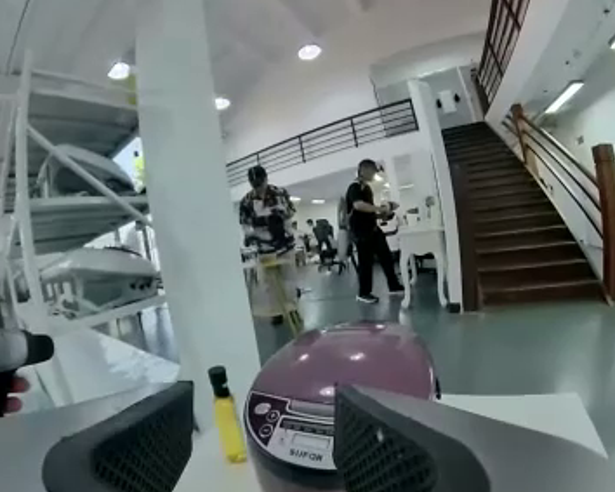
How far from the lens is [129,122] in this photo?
102.9cm

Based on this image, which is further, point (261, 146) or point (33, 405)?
point (261, 146)

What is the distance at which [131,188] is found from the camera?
3.136 ft

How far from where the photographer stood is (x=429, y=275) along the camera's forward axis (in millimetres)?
3690

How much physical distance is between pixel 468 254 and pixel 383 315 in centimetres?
98.7

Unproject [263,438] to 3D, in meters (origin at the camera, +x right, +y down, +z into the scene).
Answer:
(-0.043, 0.216, 0.248)

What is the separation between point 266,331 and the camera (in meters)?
2.528

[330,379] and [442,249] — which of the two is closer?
[330,379]

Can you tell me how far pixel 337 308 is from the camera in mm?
3131

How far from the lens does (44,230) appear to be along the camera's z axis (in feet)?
2.938

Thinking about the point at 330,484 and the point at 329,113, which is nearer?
the point at 330,484

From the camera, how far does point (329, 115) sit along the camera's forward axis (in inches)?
269.48

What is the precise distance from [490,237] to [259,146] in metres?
6.622

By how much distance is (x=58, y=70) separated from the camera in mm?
1333

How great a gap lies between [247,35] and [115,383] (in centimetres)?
767.2

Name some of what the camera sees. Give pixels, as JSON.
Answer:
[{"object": "staircase", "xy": [523, 219]}]

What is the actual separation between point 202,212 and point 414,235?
220.2 centimetres

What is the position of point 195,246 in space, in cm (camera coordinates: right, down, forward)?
(-38.6, -0.2, 85.2)
